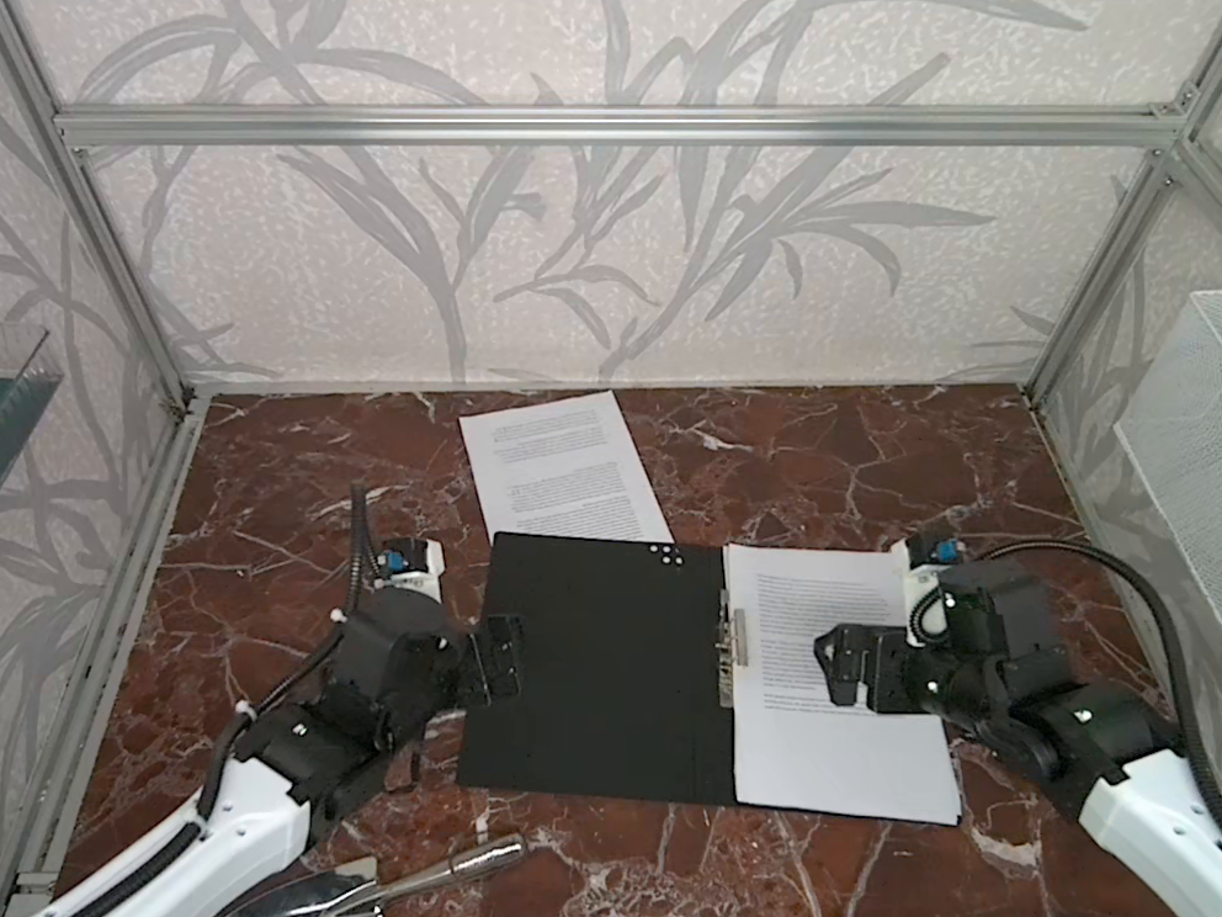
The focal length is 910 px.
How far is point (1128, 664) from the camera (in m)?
0.981
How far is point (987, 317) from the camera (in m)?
1.208
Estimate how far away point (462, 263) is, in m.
1.125
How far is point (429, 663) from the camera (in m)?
0.650
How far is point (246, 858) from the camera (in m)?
0.532
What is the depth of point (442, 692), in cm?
71.9
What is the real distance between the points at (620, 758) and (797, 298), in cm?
62.9
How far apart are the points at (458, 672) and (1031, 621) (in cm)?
42.4
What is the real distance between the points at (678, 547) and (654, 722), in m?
0.223
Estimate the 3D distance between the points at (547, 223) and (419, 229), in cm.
15.4
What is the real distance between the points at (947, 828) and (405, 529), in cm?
66.5
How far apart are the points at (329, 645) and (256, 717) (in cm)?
6.6
